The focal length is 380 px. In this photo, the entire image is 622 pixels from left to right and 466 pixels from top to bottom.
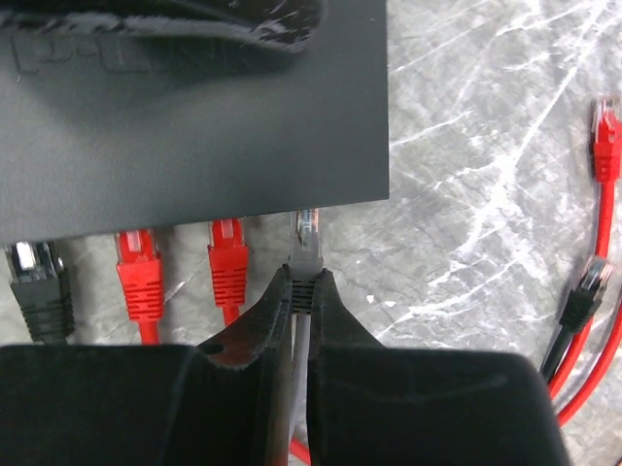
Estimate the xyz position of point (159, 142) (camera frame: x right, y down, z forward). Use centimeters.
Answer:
(-4.6, -2.5, 10.9)

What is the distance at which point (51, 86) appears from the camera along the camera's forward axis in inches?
3.87

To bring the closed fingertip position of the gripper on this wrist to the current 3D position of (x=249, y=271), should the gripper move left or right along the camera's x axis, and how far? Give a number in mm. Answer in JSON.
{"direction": "left", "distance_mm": 22}

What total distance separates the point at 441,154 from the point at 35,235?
0.501 feet

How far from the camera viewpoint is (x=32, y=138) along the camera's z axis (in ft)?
0.324

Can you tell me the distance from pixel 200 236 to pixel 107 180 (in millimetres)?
43

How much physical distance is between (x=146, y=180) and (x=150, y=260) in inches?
1.20

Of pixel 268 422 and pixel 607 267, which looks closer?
pixel 268 422

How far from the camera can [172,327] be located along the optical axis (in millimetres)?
147

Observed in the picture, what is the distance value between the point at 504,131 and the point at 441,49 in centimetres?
5.1

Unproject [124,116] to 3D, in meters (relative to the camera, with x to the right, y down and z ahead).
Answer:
(-0.053, -0.032, 0.105)

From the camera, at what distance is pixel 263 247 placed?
15.2 cm

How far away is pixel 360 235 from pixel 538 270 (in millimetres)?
112

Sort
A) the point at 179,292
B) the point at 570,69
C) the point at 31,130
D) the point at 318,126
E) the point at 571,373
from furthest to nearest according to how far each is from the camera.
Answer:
1. the point at 571,373
2. the point at 570,69
3. the point at 179,292
4. the point at 318,126
5. the point at 31,130

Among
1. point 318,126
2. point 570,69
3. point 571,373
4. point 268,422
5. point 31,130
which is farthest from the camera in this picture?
point 571,373

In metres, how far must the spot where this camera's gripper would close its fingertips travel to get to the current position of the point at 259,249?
0.021

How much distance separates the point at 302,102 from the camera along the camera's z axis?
0.392 feet

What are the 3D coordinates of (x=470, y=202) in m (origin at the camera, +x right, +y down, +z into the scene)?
(0.073, -0.014, 0.182)

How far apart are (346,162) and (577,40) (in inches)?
5.71

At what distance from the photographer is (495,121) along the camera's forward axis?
17.7cm

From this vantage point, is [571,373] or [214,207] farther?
[571,373]

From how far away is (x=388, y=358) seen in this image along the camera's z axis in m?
0.033

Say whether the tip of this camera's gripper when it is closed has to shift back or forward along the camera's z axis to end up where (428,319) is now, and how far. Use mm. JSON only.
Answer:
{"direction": "forward", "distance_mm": 39}

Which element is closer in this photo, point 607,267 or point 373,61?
point 373,61

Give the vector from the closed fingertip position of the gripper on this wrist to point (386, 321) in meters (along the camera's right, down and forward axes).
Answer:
(0.037, 0.024, 0.031)

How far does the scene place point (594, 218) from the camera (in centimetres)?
21.3

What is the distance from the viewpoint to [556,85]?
0.184 m
